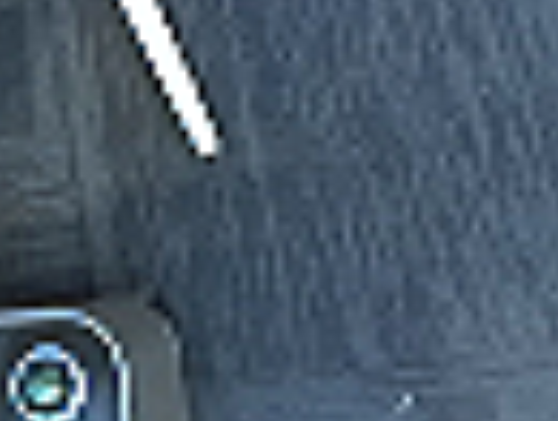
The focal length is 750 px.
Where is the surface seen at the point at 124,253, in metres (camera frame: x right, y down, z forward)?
(-0.173, 0.049, 0.839)

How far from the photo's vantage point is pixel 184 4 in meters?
0.90

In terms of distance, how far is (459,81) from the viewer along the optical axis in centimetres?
87.1

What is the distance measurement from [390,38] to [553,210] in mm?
242

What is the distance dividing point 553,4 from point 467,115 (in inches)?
5.96

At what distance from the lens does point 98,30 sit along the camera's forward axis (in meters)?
0.90

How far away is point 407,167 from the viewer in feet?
2.80

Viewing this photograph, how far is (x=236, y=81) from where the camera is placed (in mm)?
878

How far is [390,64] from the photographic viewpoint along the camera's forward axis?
87.7 centimetres

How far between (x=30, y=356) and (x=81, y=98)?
424mm

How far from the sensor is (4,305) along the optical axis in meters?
0.83

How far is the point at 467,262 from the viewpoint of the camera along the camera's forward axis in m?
0.83

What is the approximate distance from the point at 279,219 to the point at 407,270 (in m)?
0.14

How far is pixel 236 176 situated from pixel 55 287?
24.1 centimetres

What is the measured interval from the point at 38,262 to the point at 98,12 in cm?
31.9

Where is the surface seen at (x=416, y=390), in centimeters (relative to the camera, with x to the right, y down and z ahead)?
(12.7, 17.6, 80.6)

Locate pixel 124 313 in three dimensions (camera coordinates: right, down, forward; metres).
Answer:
(-0.127, 0.086, 0.615)

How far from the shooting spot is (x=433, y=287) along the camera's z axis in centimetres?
82.7
